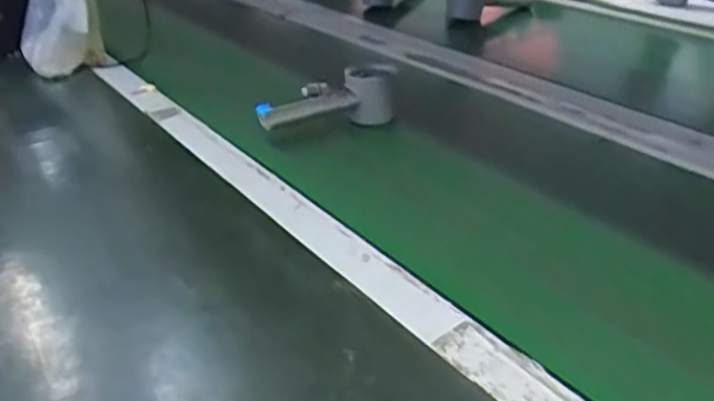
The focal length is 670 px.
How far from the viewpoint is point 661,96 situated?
1265mm

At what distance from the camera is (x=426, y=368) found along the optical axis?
1.374ft

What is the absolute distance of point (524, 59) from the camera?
1.17m

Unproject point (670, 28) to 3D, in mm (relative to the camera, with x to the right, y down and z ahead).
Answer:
(541, -297, 1156)

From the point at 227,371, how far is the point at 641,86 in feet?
3.58

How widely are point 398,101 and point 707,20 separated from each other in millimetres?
689

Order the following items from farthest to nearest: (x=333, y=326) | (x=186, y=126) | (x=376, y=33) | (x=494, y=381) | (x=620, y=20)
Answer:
(x=620, y=20) → (x=376, y=33) → (x=186, y=126) → (x=333, y=326) → (x=494, y=381)

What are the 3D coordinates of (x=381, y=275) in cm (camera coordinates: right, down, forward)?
(1.8, 5.6, 49.9)

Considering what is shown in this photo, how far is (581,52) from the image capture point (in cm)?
120.5

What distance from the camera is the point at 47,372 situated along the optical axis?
16.65 inches

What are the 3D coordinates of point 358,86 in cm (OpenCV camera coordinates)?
(0.1, -12.1, 71.3)

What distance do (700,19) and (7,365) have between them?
1125 mm

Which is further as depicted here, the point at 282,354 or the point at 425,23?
the point at 425,23

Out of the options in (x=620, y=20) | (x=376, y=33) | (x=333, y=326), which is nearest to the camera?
(x=333, y=326)

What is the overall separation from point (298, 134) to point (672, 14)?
0.75 m

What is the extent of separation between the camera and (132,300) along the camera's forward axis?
48.4 centimetres

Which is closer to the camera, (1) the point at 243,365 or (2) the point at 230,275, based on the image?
(1) the point at 243,365

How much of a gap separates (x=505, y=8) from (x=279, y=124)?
566 mm

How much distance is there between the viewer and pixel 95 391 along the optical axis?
41.2 cm

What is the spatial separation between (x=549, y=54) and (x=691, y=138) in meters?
0.55

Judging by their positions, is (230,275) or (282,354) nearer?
(282,354)

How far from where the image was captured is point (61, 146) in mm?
704

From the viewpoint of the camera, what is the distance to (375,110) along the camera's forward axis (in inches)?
28.69
